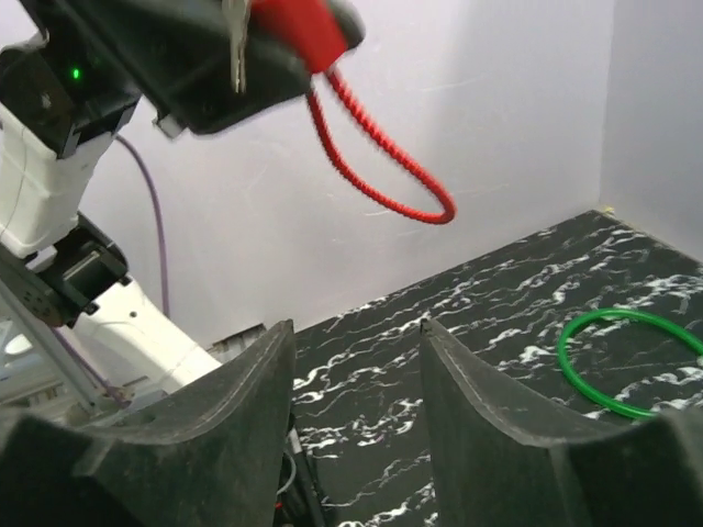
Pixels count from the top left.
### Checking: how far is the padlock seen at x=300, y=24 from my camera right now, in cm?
It's 14.7 centimetres away.

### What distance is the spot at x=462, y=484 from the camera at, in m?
About 0.085 metres from the camera.

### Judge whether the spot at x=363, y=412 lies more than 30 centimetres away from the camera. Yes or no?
yes

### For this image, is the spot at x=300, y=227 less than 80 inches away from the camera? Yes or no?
yes

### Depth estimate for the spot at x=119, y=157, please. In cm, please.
That's 66.8 centimetres.

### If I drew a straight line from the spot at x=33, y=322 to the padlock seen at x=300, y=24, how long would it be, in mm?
713 millimetres

